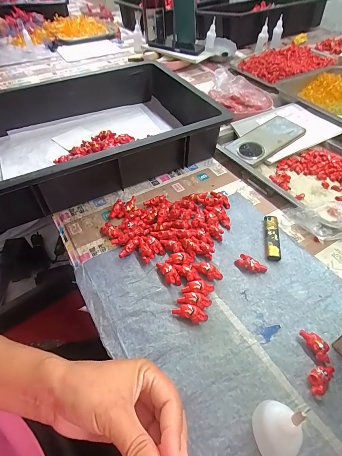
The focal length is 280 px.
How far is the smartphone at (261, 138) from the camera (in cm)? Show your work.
Edge pixels: (226, 148), (305, 131)
Physical size across the view ≈ 16.4 cm
Size in the image = √((305 − 226)² + (148 − 131)²) = 81 px
Distance from the camera = focal length × physical size / size in the image = 280 × 16.4 / 81 = 56.7 cm
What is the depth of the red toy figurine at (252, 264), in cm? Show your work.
Edge pixels: (239, 255), (266, 272)
Physical size across the view ≈ 4.3 cm
Size in the image = √((266 − 239)² + (272 − 255)²) = 32 px
Distance from the camera = focal length × physical size / size in the image = 280 × 4.3 / 32 = 37.6 cm
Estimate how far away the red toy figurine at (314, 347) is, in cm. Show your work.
Edge pixels: (304, 330), (327, 364)
Physical size across the view ≈ 4.6 cm
Size in the image = √((327 − 304)² + (364 − 330)²) = 41 px
Distance from the camera = focal length × physical size / size in the image = 280 × 4.6 / 41 = 31.4 cm
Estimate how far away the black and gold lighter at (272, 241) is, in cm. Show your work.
Edge pixels: (269, 215), (273, 261)
Physical size across the view ≈ 6.9 cm
Size in the image = √((273 − 269)² + (261 − 215)²) = 46 px
Distance from the camera = focal length × physical size / size in the image = 280 × 6.9 / 46 = 42.0 cm
